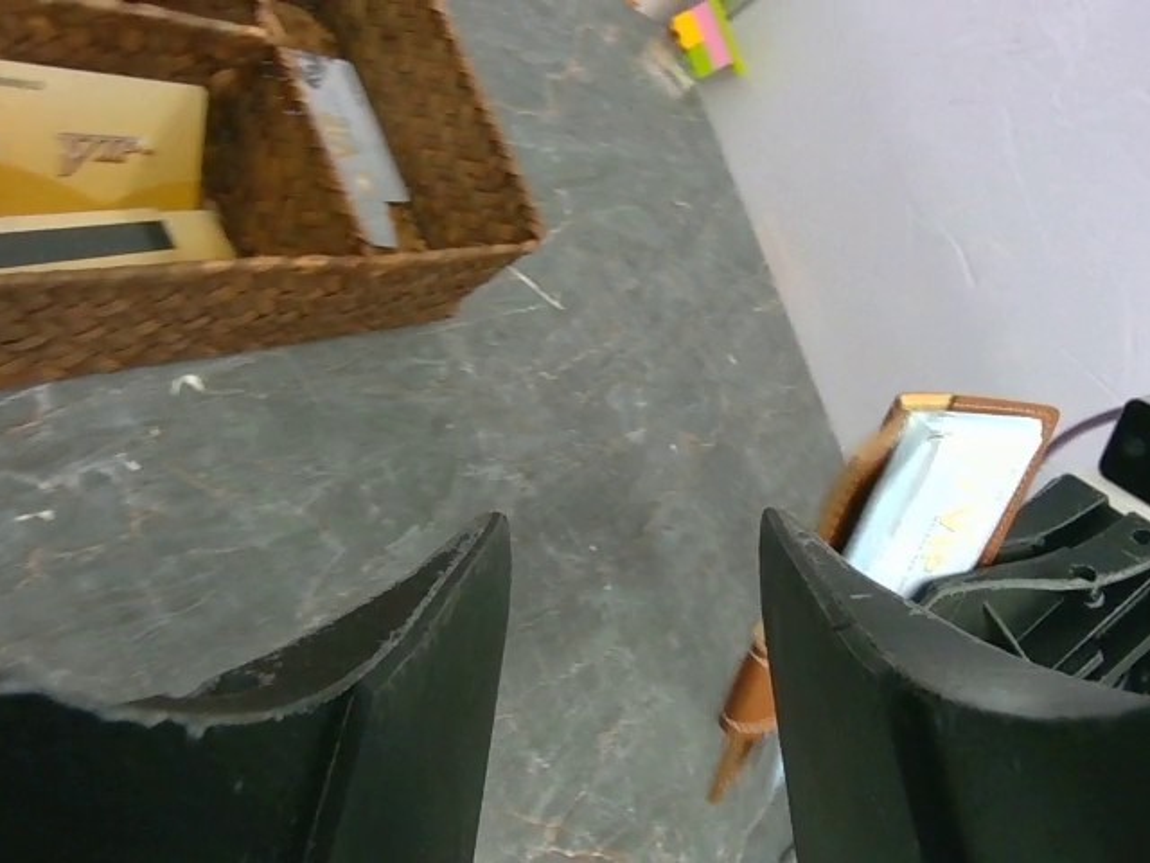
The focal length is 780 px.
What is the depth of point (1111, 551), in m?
0.299
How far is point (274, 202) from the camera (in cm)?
31.4
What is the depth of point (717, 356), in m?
0.637
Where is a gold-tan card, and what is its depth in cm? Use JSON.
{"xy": [53, 139], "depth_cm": 26.7}
